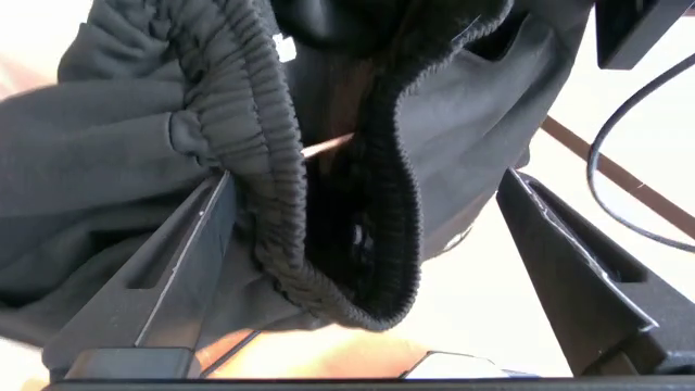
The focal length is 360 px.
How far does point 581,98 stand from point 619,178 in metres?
0.369

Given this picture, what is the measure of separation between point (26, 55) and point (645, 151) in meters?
1.837

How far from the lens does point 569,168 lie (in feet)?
4.638

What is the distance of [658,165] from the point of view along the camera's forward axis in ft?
4.408

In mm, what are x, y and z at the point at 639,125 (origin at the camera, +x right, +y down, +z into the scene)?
(1120, -276, 1329)

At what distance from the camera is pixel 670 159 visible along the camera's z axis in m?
1.300

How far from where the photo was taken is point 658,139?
1.300 m

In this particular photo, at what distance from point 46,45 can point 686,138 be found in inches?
70.66

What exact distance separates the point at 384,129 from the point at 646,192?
1676 millimetres

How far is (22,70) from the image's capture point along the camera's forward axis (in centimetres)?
53.3

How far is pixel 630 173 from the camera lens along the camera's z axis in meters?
1.397

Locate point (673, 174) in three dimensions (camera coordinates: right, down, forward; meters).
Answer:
(1.240, -0.090, 1.318)

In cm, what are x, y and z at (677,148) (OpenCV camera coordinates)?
(120.3, -18.0, 126.6)

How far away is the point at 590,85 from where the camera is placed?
1.338 meters

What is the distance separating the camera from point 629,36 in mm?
163

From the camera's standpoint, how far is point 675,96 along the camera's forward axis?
1.194 m

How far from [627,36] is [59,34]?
679 millimetres
